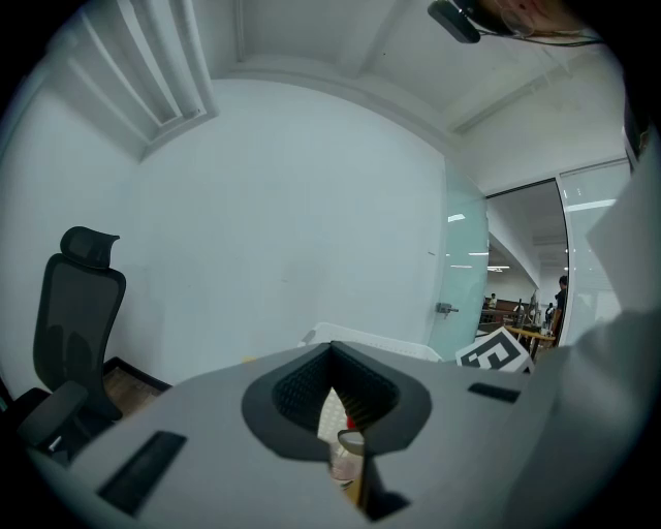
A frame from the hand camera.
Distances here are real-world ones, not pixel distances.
> How much distance lies between the spot at pixel x=268, y=224 and the spot at pixel x=458, y=272, point to point?
60.0 inches.
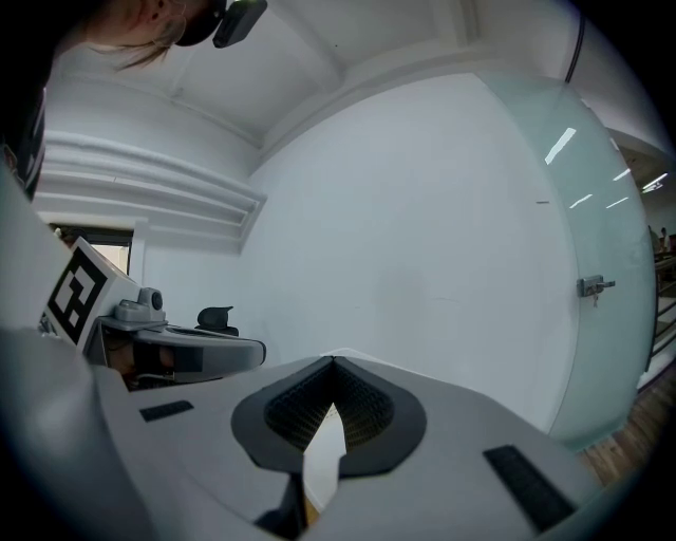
> How much distance lies between the spot at pixel x=270, y=279 and the spot at pixel x=348, y=277, point to point?
27.1 inches.
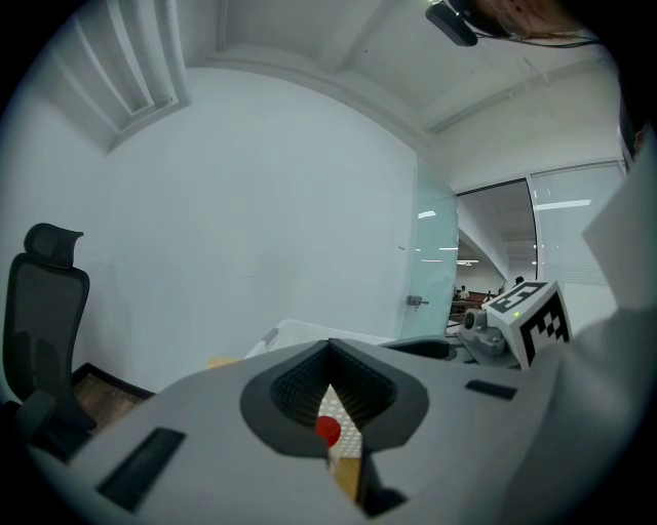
> How much distance lies between the spot at pixel x=454, y=251 and the spot at pixel x=215, y=225, point to point?
84.8 inches.
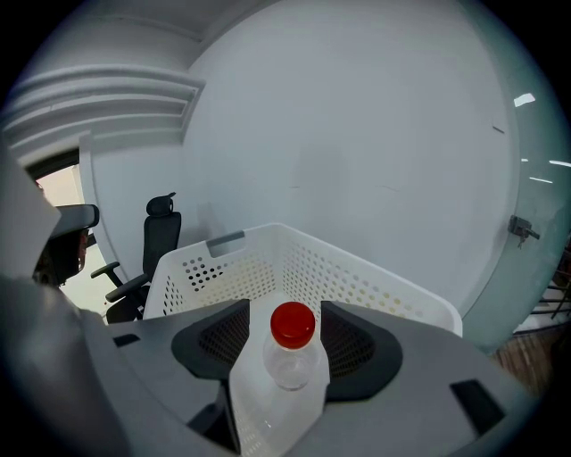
> How much distance lies between the spot at pixel x=352, y=241 and the spot at pixel x=244, y=205, point to point?
28.3 inches.
